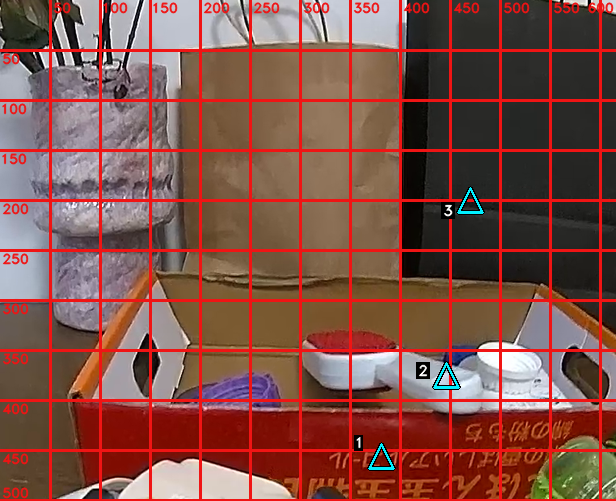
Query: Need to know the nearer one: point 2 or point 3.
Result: point 2
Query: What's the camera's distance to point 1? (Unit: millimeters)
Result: 266 millimeters
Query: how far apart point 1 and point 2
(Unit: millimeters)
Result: 49 millimeters
